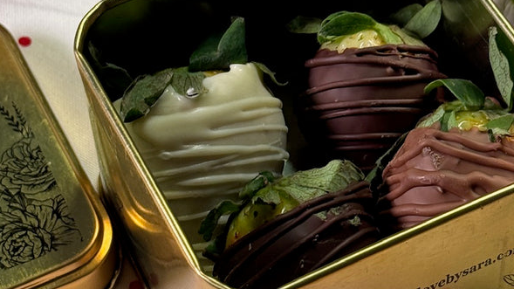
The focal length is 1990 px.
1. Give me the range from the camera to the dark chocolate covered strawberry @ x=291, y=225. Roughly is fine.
17 inches
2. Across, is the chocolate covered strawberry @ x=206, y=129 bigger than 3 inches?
No
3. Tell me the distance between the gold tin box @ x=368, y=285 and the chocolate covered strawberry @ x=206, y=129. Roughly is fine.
2 inches
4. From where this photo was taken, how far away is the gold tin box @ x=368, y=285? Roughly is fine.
16 inches
